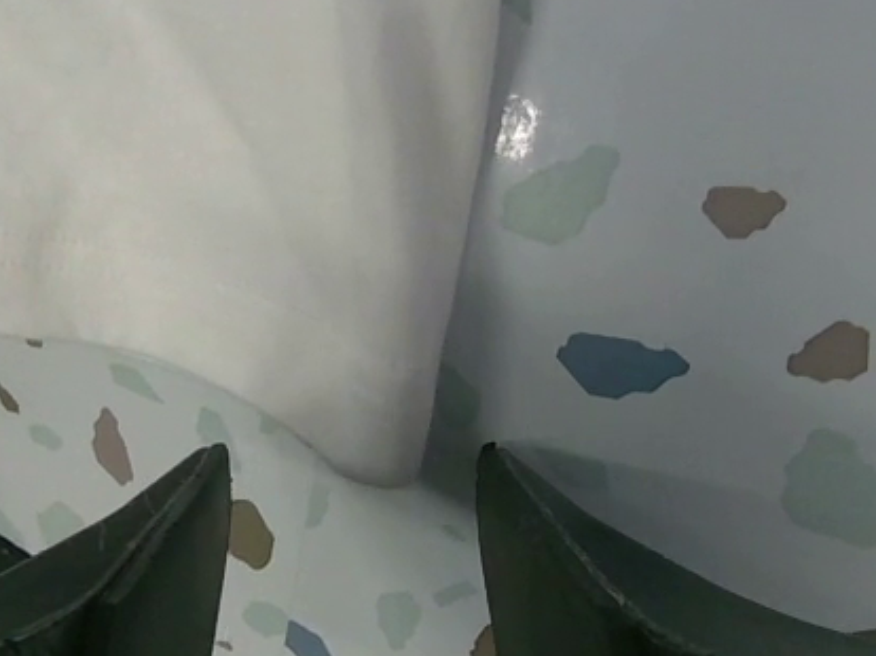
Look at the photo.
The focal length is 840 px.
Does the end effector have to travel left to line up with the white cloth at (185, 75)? yes
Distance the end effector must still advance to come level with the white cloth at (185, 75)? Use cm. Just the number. 5.1
